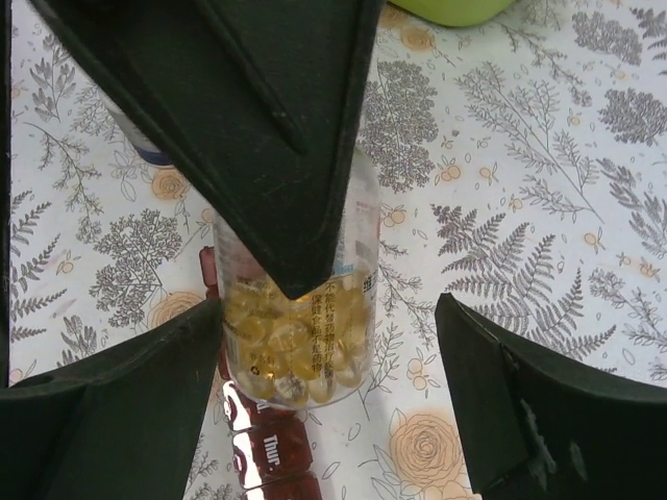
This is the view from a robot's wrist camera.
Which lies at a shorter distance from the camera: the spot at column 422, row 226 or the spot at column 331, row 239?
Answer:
spot at column 331, row 239
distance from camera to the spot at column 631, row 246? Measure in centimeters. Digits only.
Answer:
28.9
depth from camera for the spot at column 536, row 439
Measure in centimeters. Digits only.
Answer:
7.8
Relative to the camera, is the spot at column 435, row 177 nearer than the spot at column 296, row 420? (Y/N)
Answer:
N
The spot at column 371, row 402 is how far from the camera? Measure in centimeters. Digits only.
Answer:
24.8
